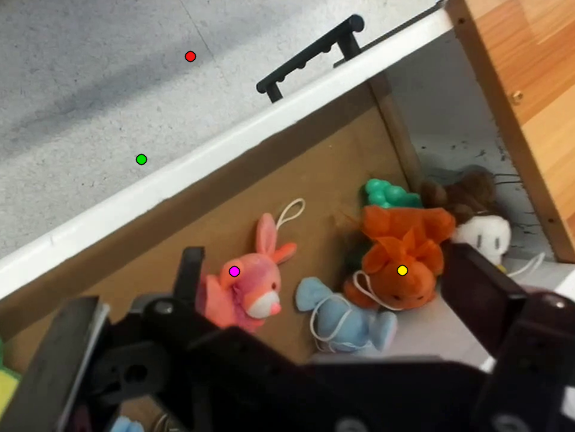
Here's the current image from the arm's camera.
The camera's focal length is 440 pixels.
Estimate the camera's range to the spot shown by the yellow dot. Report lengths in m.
0.254
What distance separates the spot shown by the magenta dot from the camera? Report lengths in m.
0.234
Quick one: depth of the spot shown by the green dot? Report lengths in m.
0.704
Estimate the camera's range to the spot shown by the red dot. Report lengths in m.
0.734
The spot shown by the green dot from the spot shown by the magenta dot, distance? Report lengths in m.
0.529
